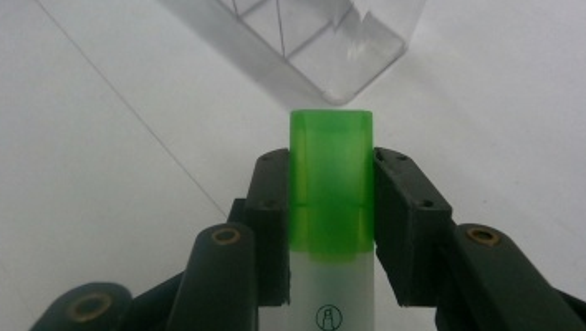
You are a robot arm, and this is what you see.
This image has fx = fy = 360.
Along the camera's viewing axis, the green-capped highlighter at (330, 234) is 0.081 meters out.
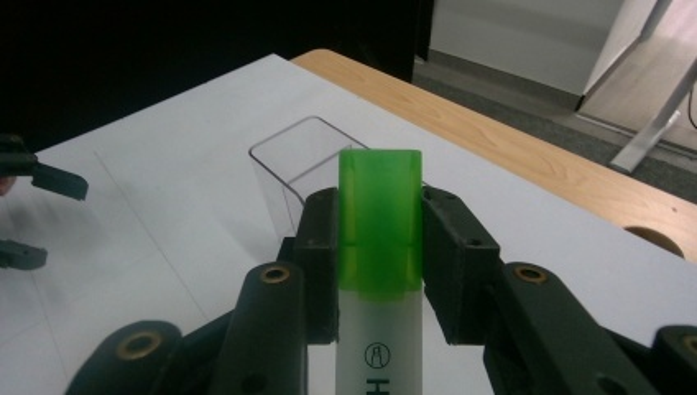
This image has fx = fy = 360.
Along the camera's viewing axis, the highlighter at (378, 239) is 0.082 meters out.
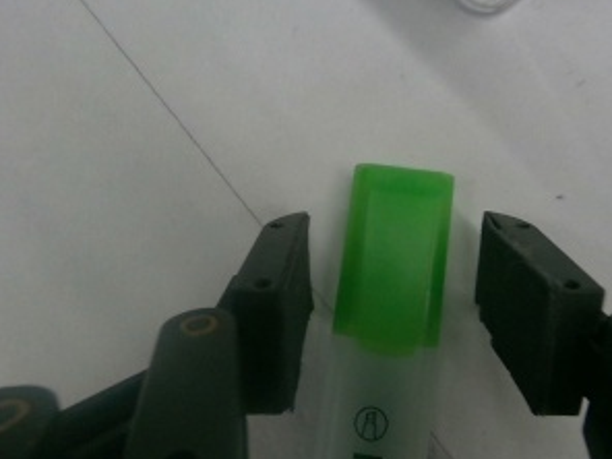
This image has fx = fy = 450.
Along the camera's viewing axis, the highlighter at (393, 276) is 0.097 meters out.
